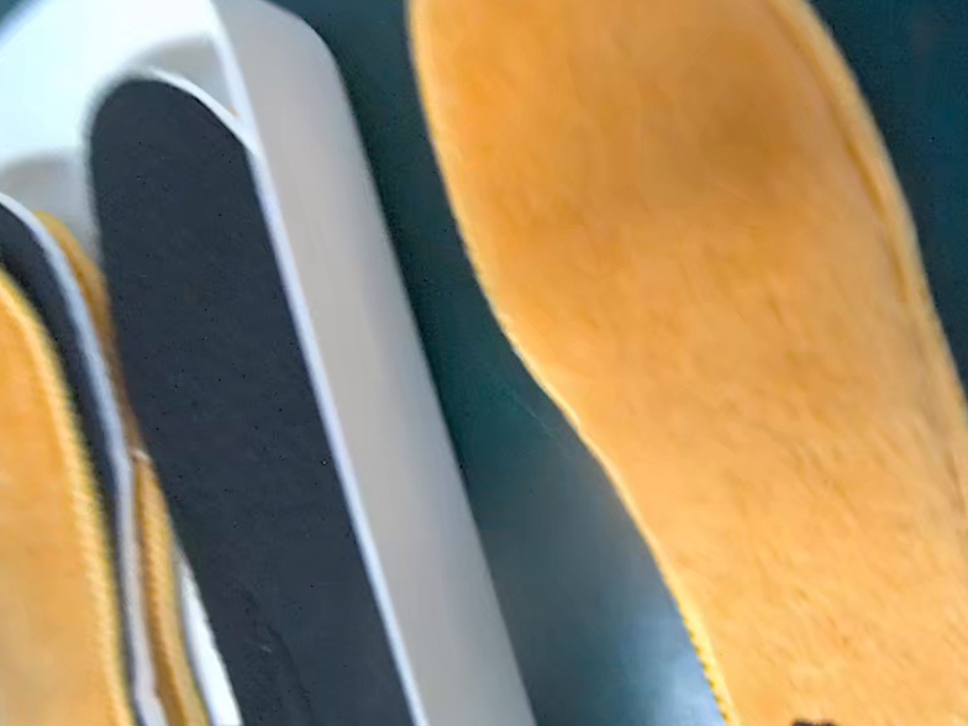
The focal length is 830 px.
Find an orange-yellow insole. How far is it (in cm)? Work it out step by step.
Pixel: (672, 190)
Endpoints: (641, 528), (965, 400)
Size in pixels = sqrt((965 - 641)^2 + (528 - 400)^2) = 348 px
Physical size ≈ 5.8 cm
Depth = focal length * physical size / size in pixels = 830 * 5.8 / 348 = 13.8 cm
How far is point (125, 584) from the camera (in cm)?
20.4
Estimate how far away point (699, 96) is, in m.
0.143
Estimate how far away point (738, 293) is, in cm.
14.4
